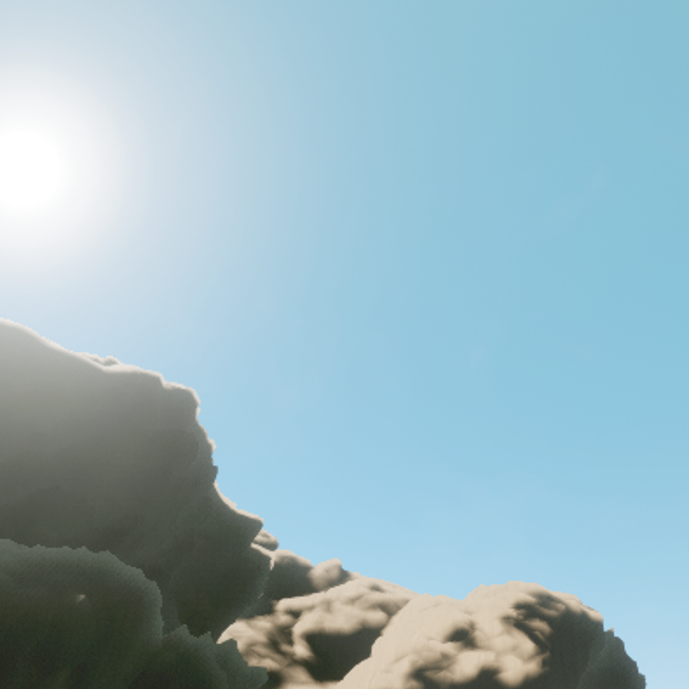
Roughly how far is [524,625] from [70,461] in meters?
70.7

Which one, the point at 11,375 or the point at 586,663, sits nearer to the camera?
the point at 11,375

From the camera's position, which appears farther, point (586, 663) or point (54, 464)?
point (586, 663)

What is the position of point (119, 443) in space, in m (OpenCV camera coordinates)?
(-14.48, 6.54, 33.61)

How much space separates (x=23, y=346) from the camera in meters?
32.5

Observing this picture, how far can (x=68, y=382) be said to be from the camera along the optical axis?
1356 inches

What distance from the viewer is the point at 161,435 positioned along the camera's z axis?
3761 cm

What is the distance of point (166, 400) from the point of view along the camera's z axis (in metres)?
41.0

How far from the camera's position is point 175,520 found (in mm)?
38649

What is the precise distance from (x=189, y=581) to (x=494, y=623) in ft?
167

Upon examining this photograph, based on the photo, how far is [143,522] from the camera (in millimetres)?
35341

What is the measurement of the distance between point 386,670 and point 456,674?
30.3 ft

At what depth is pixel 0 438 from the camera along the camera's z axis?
28.4 metres

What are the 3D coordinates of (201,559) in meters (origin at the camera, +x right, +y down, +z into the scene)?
(-12.29, 18.59, 44.55)

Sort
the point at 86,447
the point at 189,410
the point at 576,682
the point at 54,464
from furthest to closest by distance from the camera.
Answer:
the point at 576,682 → the point at 189,410 → the point at 86,447 → the point at 54,464

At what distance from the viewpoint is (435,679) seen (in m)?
68.9

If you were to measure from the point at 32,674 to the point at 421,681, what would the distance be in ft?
230

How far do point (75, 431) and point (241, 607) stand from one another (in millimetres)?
27997

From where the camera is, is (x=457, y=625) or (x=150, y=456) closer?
(x=150, y=456)

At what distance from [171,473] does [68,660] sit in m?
25.7

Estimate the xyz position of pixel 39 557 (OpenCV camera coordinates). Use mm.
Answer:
(-9049, 6355, 14816)

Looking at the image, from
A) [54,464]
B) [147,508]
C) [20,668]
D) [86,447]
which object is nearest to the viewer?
[20,668]

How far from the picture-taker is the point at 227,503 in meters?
48.4
